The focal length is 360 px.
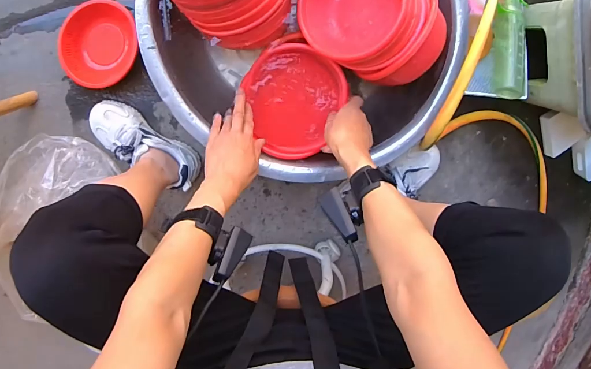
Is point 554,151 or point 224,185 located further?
point 554,151

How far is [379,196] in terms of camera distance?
1.268 ft

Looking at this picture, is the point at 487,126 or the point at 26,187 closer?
the point at 26,187

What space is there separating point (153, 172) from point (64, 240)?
0.28 m

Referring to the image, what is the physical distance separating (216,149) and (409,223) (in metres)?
0.29

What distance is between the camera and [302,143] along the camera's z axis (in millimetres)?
578

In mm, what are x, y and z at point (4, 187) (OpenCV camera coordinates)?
(-591, 23, 548)

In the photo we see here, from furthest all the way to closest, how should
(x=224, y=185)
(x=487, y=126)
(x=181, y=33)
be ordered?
(x=487, y=126) → (x=181, y=33) → (x=224, y=185)

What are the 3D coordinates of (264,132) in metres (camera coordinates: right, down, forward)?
(-0.049, -0.085, 0.569)

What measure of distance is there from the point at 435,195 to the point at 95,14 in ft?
2.70

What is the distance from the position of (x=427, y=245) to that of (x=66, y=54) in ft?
2.26

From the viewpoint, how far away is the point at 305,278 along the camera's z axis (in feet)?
1.86

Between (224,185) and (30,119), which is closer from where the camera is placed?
(224,185)

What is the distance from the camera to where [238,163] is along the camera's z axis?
1.611 feet

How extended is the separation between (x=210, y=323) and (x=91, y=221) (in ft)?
0.75

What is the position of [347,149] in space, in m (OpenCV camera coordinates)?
(0.068, -0.045, 0.456)

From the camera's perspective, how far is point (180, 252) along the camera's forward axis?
0.34 meters

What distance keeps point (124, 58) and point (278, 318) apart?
537 mm

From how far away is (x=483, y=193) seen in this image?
790mm

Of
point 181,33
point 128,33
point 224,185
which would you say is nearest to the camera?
point 224,185

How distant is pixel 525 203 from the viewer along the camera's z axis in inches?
32.45

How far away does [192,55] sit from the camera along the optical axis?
51.6 centimetres

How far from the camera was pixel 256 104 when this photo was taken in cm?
55.6
